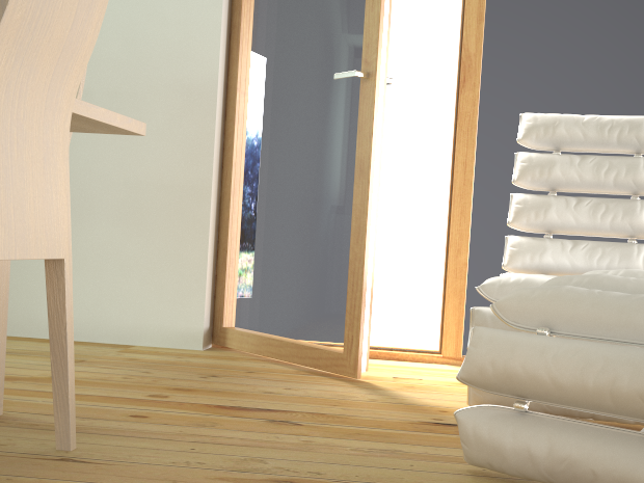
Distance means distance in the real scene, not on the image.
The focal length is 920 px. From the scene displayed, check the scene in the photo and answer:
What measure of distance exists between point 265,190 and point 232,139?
0.31m

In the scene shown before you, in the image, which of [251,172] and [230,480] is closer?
[230,480]

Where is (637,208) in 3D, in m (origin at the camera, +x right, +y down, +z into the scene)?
(1.05, -0.11, 3.01)

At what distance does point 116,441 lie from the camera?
1.99 meters

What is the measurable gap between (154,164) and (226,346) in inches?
30.1

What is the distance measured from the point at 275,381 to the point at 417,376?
565 mm

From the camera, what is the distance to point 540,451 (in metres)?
1.70

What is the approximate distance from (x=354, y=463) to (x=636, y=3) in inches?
96.1

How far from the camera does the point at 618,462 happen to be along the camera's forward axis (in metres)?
1.59

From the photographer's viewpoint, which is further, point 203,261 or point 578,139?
point 203,261

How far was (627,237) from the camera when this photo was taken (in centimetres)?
306

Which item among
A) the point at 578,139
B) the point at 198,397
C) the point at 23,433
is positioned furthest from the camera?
the point at 578,139

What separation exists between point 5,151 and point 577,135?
2.11 m

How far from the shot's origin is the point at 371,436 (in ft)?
7.12

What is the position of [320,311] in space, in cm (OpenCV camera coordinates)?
(0, 24, 320)

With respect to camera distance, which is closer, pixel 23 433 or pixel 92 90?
pixel 23 433

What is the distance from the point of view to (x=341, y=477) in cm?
178

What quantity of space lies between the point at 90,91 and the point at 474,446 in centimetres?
246

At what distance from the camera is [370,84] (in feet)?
9.89

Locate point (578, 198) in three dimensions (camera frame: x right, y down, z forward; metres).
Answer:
(0.87, -0.15, 3.10)

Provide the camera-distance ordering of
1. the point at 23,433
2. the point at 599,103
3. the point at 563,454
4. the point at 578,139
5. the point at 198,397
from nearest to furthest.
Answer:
the point at 563,454, the point at 23,433, the point at 198,397, the point at 578,139, the point at 599,103

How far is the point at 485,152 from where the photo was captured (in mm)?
3623

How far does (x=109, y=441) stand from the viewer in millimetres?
1989
